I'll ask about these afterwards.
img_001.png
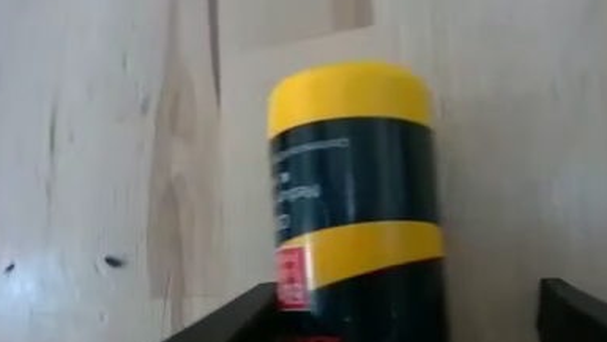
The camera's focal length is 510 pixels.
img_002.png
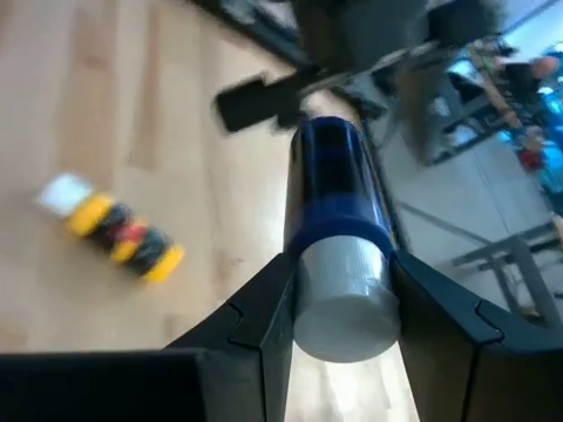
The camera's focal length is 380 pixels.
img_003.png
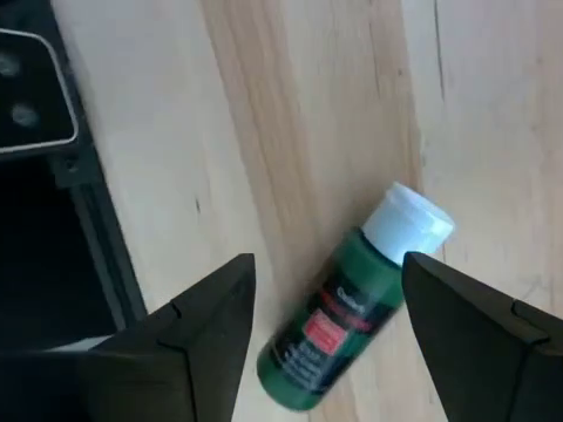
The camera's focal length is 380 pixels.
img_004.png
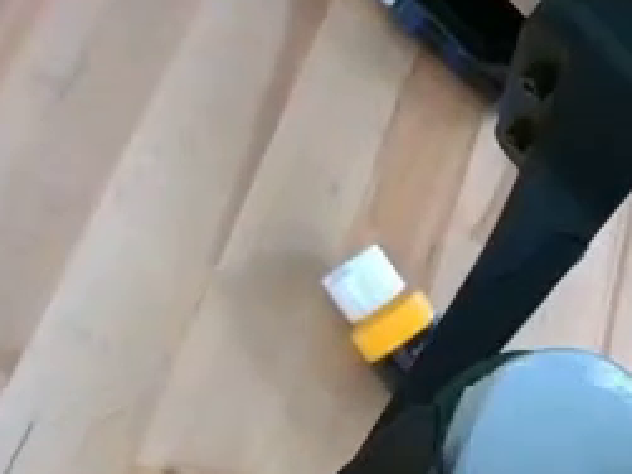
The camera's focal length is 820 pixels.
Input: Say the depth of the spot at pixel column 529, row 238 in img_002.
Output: Approx. 2807mm.
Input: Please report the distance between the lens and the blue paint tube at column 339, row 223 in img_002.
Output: Approx. 104mm.
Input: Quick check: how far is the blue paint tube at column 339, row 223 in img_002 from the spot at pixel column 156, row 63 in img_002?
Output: Approx. 387mm.
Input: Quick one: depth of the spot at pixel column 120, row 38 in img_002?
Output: Approx. 404mm.
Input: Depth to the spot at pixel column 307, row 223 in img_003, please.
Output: Approx. 166mm.
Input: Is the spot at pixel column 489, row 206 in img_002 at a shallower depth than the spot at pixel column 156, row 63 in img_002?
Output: No.
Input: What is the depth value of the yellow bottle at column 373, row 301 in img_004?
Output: Approx. 318mm.
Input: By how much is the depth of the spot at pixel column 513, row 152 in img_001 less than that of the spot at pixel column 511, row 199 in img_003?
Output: 44mm.
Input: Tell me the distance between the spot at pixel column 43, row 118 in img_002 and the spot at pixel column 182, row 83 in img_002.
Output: Approx. 162mm.
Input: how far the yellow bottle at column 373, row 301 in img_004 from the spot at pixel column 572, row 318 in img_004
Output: Approx. 121mm.
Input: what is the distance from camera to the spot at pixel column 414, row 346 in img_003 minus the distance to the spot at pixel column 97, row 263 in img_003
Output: Approx. -26mm.
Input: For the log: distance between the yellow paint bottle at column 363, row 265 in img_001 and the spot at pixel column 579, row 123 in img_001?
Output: Approx. 53mm.
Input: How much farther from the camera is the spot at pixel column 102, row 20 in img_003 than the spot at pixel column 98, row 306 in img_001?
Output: 30mm.
